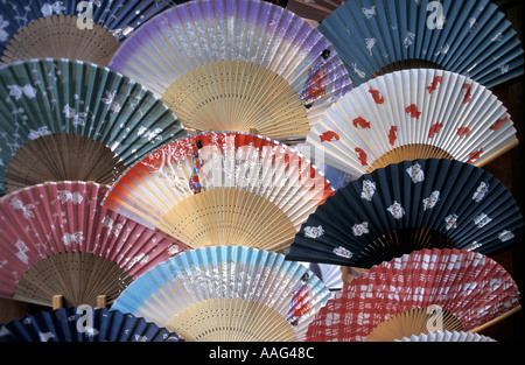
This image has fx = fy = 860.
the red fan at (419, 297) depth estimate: 54 inches.
